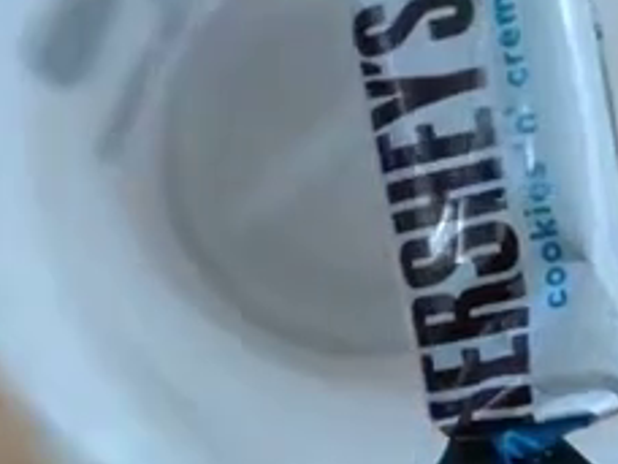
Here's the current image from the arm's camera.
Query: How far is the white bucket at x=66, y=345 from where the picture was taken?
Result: 13.0 centimeters
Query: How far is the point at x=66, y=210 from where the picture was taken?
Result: 16.0 centimeters
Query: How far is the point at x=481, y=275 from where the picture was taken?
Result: 9.4 centimeters
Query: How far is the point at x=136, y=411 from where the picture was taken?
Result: 12.9 centimeters
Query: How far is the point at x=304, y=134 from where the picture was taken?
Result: 23.8 centimeters
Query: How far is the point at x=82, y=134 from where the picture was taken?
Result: 18.4 centimeters
